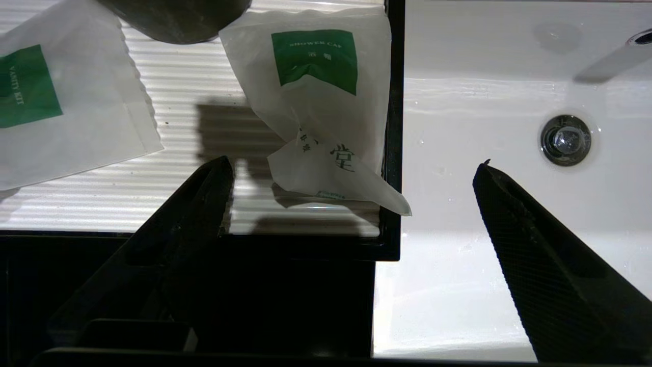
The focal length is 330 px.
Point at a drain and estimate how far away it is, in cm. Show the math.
Location: (565, 140)
Endpoints: (565, 114), (565, 166)
Apparent span = 166 - 114 = 52 px
Physical span ≈ 5.9 cm
Distance = focal length · physical span / apparent span = 330 · 5.9 / 52 = 37.4 cm
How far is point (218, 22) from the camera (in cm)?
13.0
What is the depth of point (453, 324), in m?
0.337
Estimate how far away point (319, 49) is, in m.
0.124
